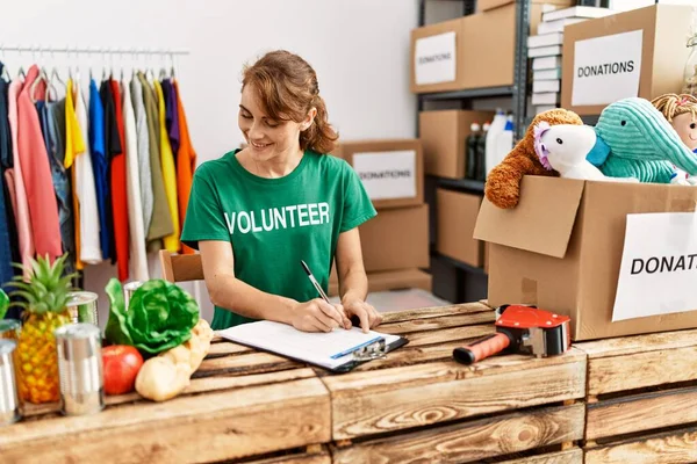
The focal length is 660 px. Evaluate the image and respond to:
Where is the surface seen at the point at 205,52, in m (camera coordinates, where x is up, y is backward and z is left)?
(0.90, -3.33, 0.72)

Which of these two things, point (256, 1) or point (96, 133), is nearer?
point (96, 133)

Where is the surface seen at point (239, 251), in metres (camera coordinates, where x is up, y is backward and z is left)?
(-0.05, -1.69, 0.28)

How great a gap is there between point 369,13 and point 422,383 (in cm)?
294

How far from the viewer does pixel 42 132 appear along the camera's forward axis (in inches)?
108

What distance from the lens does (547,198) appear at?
1.24 meters

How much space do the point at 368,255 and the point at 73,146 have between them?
1.44 meters

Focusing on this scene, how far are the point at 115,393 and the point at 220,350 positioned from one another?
23cm

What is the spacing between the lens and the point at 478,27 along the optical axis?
119 inches

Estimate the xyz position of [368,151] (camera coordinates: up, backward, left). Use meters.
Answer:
(0.40, -3.27, -0.10)

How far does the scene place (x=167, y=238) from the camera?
3006 mm

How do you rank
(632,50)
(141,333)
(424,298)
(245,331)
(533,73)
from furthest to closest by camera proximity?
(424,298) > (533,73) > (632,50) > (245,331) > (141,333)

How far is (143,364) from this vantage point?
3.34ft

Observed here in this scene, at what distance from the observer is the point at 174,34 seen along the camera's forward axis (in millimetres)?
3264

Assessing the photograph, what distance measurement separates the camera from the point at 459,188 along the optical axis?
357 centimetres

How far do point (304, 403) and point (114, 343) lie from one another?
0.34 metres

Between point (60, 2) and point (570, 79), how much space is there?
7.50 feet

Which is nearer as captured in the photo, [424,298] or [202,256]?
[202,256]

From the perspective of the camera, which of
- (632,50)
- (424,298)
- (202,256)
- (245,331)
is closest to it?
(245,331)

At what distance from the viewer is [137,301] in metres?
1.06

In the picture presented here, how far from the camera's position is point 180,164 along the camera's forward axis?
118 inches

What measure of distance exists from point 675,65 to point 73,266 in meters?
2.46

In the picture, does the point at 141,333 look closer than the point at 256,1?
Yes
